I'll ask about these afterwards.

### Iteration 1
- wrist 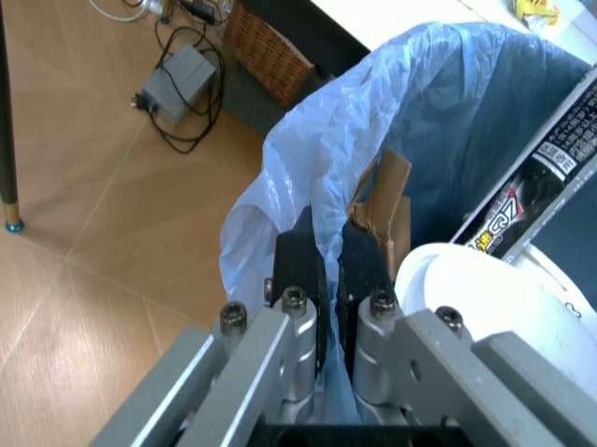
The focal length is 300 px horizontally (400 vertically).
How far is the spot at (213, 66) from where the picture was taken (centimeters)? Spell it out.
One hundred ten centimetres
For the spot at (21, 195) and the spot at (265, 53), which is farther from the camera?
The spot at (265, 53)
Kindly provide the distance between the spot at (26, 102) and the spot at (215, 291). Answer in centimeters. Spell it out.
Sixty-five centimetres

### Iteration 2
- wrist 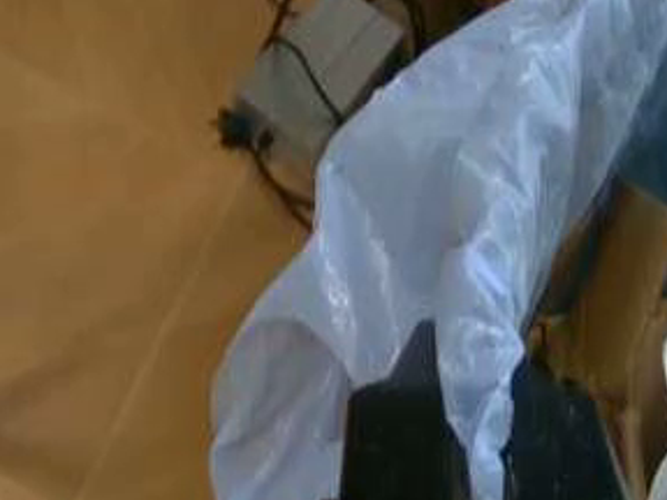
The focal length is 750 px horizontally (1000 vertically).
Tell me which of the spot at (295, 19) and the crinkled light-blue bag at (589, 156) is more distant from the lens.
The spot at (295, 19)
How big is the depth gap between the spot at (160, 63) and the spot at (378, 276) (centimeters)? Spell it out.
Ninety-two centimetres
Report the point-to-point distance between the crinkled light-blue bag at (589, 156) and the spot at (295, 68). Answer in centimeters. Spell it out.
Ninety-one centimetres
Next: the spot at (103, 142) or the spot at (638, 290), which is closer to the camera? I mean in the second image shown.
The spot at (638, 290)

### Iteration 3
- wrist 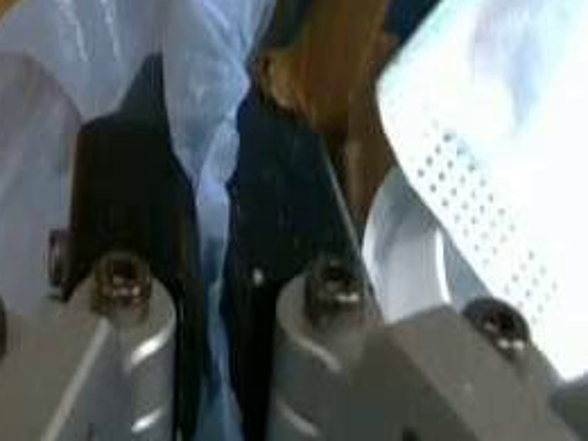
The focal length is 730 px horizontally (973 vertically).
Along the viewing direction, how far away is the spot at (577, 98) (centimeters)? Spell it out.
Thirteen centimetres
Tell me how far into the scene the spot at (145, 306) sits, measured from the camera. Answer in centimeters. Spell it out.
Nine centimetres
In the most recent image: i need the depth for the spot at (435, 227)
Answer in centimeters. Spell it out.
Fourteen centimetres
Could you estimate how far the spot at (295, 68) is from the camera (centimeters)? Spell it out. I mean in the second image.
One hundred three centimetres
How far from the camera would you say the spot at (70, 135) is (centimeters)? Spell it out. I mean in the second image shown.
Ninety-seven centimetres
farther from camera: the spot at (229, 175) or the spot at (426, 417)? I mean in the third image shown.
The spot at (229, 175)
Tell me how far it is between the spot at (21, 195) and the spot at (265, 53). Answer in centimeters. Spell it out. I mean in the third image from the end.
Seventy-three centimetres
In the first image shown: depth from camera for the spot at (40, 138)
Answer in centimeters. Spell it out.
Eighty-one centimetres
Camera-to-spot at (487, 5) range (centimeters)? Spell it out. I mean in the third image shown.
Twelve centimetres
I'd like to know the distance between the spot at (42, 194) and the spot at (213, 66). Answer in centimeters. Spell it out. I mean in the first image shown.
Sixty-one centimetres
